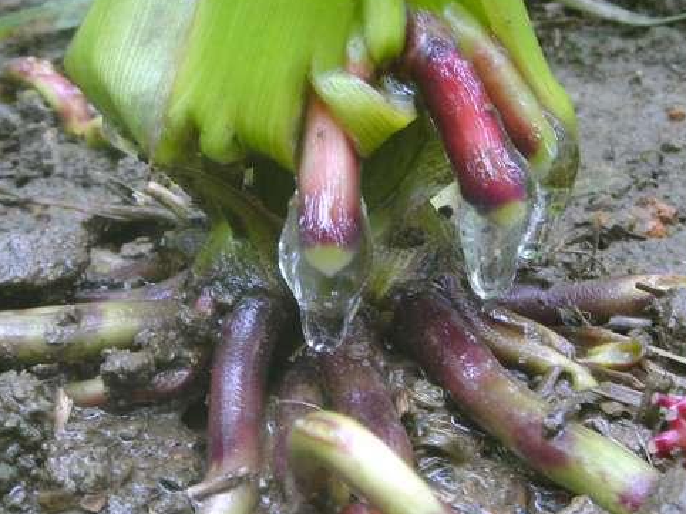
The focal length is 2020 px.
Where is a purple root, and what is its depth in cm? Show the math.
Location: (517, 406)
Edges: (397, 309), (636, 509)
Size in the image = √((636 - 397)² + (509 - 309)²) = 312 px
Actual size ≈ 5.1 cm
Distance from the camera = focal length × actual size / size in the image = 2020 × 5.1 / 312 = 33.0 cm
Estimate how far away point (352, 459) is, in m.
0.289
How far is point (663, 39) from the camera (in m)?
0.473
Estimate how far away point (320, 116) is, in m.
0.314
